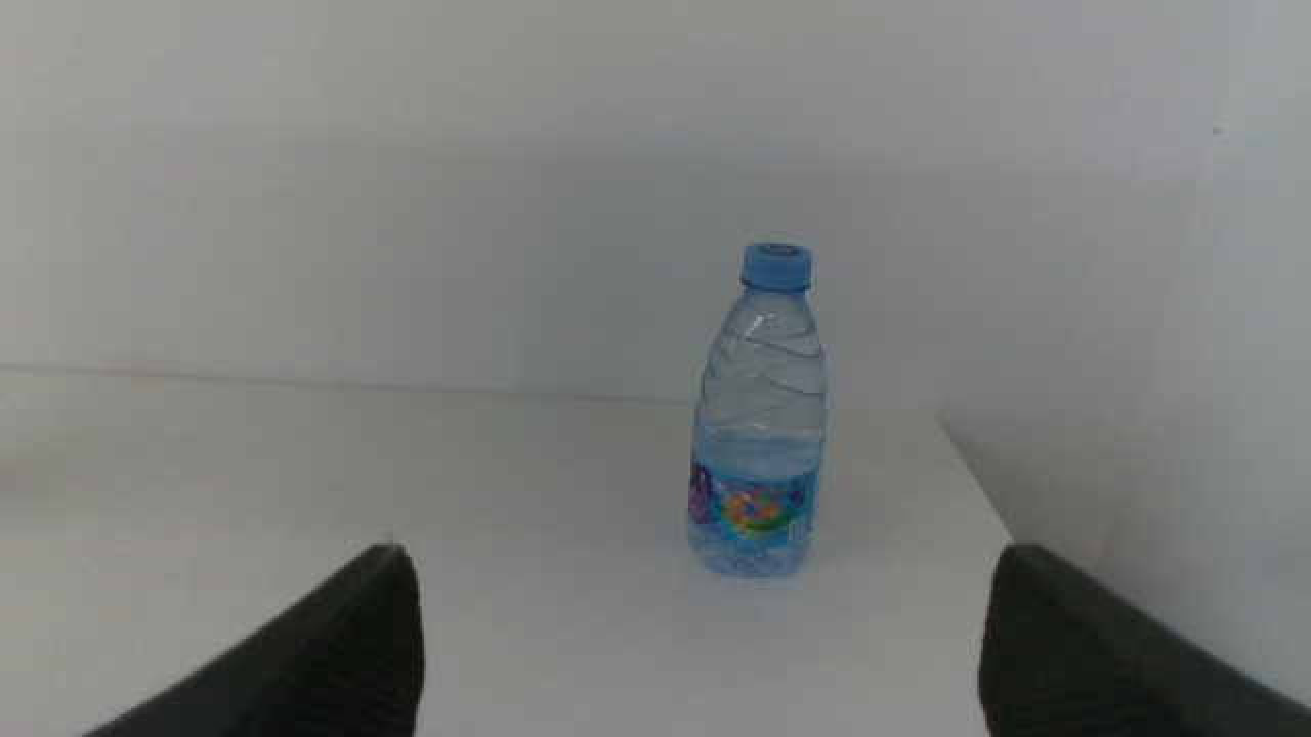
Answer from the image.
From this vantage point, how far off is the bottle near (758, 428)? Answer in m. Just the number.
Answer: 0.438
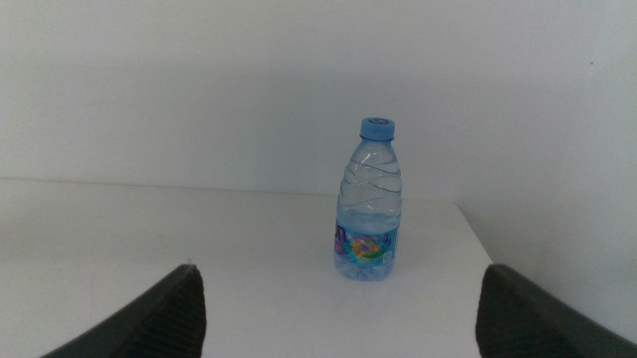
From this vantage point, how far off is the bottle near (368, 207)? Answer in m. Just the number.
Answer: 0.437
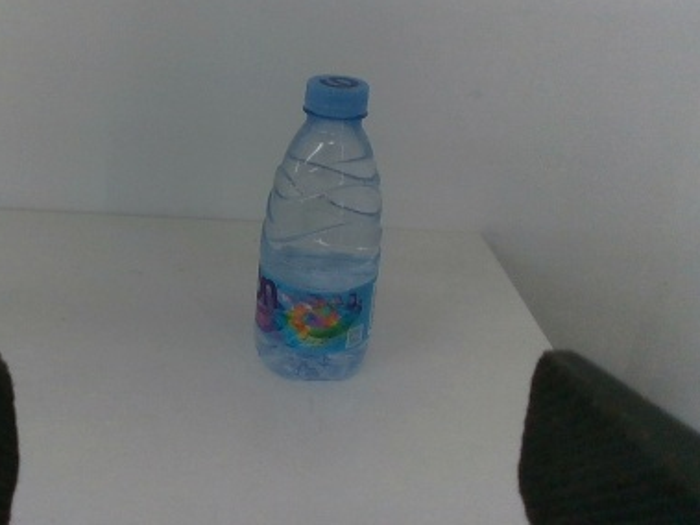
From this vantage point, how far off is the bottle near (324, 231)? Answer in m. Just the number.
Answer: 0.436
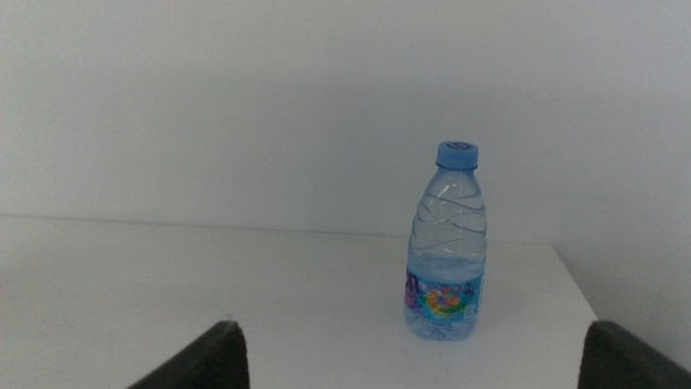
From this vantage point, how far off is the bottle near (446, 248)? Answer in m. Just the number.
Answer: 0.437
